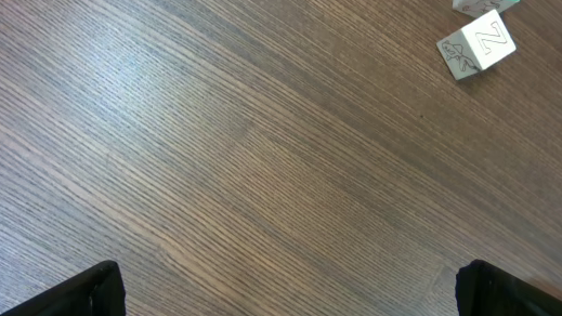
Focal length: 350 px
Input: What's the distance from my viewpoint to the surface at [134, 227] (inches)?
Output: 8.5 inches
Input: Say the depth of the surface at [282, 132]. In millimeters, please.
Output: 230 millimeters
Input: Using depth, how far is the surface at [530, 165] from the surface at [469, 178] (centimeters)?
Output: 5.3 centimeters
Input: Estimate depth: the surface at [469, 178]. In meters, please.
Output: 0.247 meters
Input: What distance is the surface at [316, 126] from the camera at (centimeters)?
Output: 23.3 centimeters
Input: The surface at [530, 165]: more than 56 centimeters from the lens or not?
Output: no
